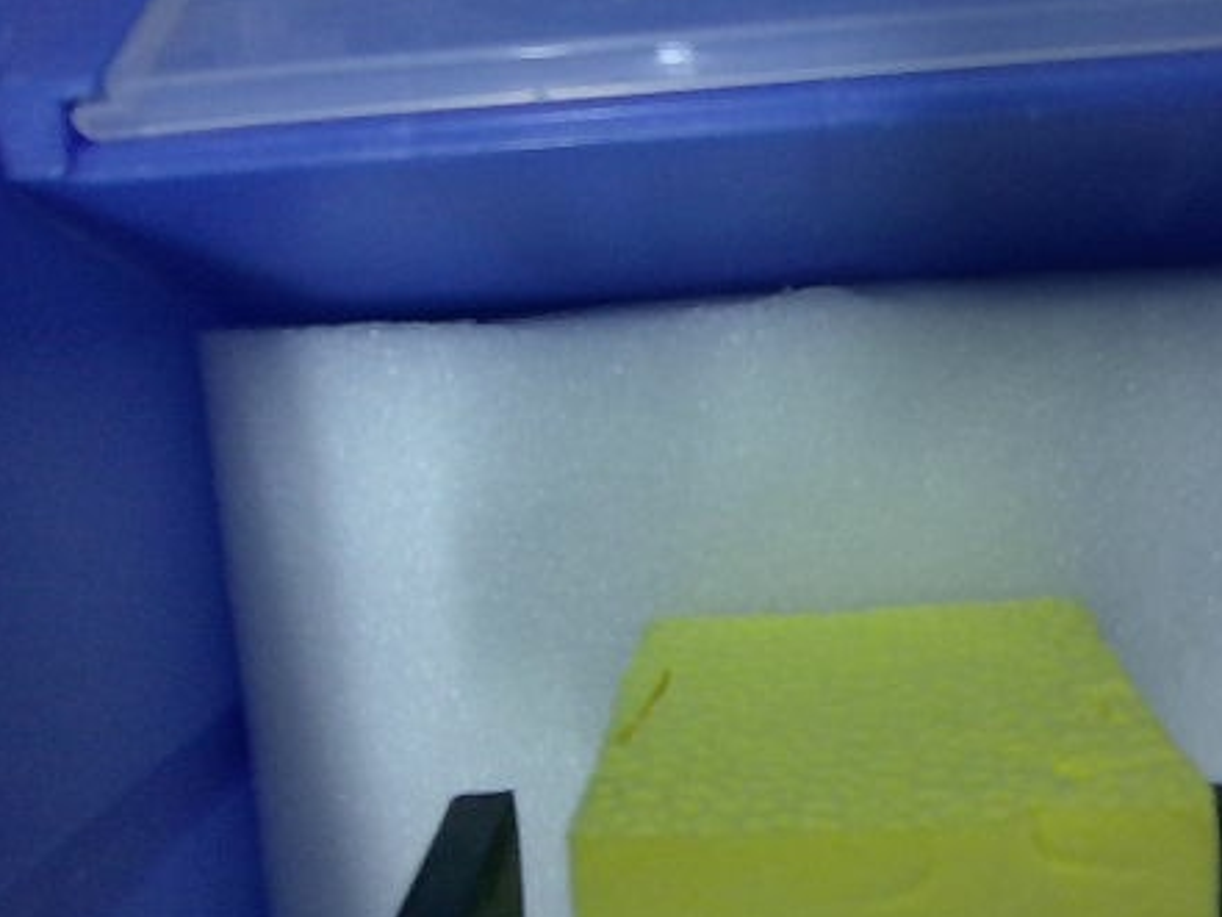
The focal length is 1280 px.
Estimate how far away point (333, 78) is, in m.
0.137
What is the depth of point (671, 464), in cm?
17.9
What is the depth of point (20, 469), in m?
0.138
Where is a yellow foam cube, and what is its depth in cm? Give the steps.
Position in the image: (882, 824)
Opposite edges: (577, 820), (1212, 820)
Span in the image = 1212 - 577 = 635 px
Actual span ~ 5.9 cm
Depth = focal length * actual span / span in the image = 1280 * 5.9 / 635 = 11.9 cm
